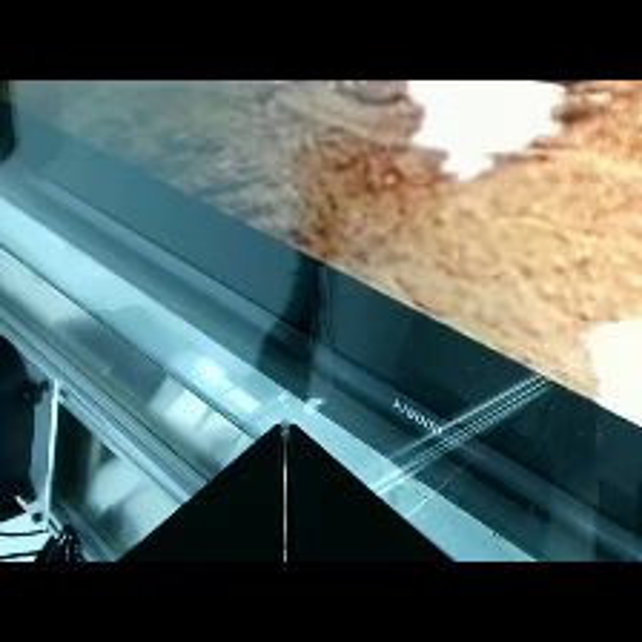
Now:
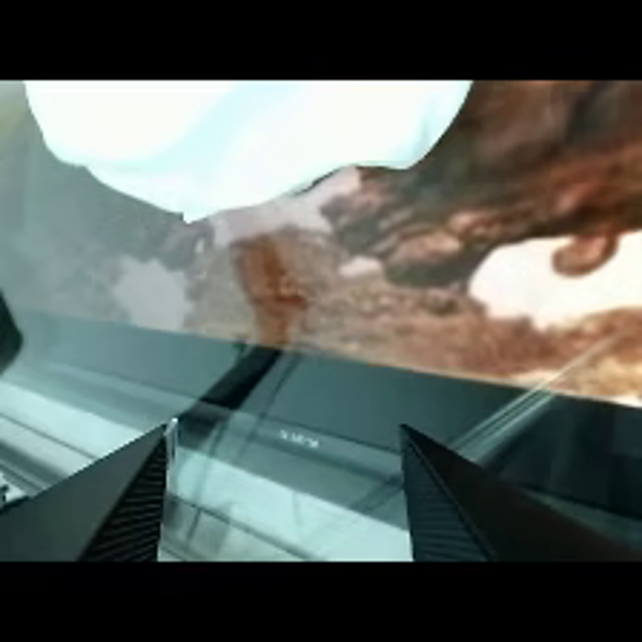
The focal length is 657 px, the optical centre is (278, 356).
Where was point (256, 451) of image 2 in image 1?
[350, 409]
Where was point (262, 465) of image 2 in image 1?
[352, 426]
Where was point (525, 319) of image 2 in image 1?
out of view
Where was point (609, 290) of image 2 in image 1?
out of view
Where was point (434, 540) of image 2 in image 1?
on the gripper
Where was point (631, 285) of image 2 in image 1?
out of view
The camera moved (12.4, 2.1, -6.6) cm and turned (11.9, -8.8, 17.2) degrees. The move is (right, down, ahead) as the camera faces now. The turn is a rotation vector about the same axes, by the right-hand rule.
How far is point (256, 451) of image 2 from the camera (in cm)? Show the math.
In image 1: (350, 409)
Lens distortion: small
With the camera's turn undone = (350, 409) rotated by (-11.9, 8.8, -17.2) degrees = (493, 511)
Disparity in x = 493 - 256 = 237 px
Pixels from centre = 493 - 278 = 215 px
Depth = (focal length × move right - pixels from centre × move ahead) / disparity = (657 × 12.4 - 215 × (-6.6)) / 237 = (8146.8 - (-1419)) / 237 = 9565.8 / 237 = 40.4 cm
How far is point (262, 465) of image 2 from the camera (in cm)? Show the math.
In image 1: (352, 426)
Lens distortion: small
With the camera's turn undone = (352, 426) rotated by (-11.9, 8.8, -17.2) degrees = (501, 529)
Disparity in x = 501 - 262 = 239 px
Pixels from centre = 501 - 278 = 223 px
Depth = (focal length × move right - pixels from centre × move ahead) / disparity = (657 × 12.4 - 223 × (-6.6)) / 239 = (8146.8 - (-1471.8)) / 239 = 9618.6 / 239 = 40.2 cm
